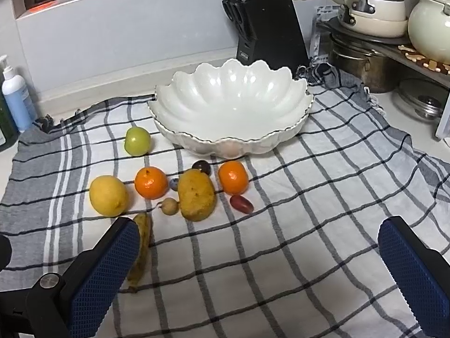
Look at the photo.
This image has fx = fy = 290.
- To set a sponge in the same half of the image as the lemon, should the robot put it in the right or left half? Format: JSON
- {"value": "left"}
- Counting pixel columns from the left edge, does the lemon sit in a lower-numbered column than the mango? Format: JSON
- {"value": "yes"}
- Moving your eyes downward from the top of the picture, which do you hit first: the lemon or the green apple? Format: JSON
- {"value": "the green apple"}
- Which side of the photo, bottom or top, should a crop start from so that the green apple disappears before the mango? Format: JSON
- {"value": "top"}
